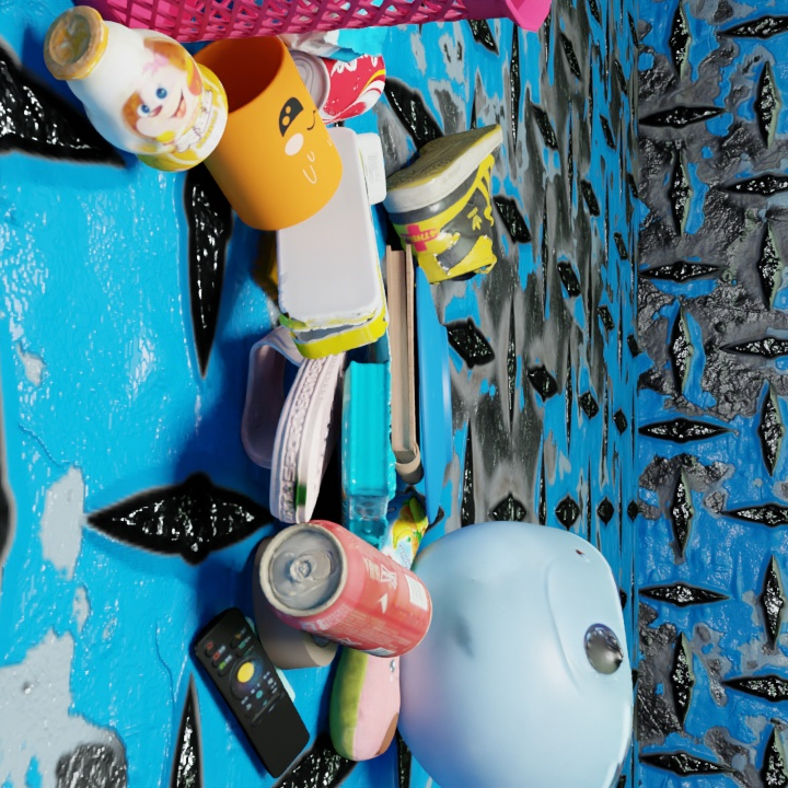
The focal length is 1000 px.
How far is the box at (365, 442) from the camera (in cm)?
74.6
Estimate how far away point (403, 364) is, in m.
0.836
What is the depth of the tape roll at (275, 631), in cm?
70.3
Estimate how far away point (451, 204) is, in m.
0.946
